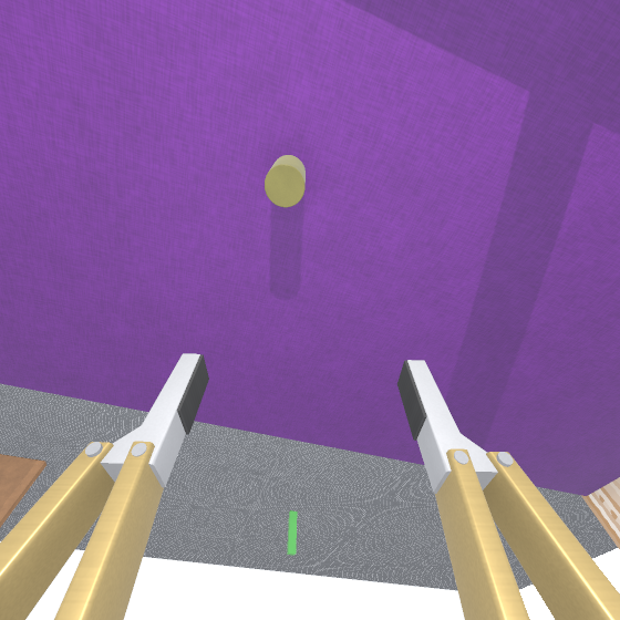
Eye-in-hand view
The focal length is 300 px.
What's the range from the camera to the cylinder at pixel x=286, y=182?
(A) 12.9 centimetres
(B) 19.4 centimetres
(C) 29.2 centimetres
C
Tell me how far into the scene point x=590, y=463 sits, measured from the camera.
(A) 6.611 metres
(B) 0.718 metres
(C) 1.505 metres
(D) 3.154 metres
B
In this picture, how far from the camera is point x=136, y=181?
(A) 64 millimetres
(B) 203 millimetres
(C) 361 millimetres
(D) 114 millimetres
C
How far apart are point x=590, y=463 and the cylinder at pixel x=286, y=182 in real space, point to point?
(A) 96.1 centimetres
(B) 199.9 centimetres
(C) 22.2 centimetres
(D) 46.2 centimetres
A
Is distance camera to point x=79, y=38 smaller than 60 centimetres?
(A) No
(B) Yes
B
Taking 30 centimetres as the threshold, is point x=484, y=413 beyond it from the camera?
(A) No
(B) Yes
B
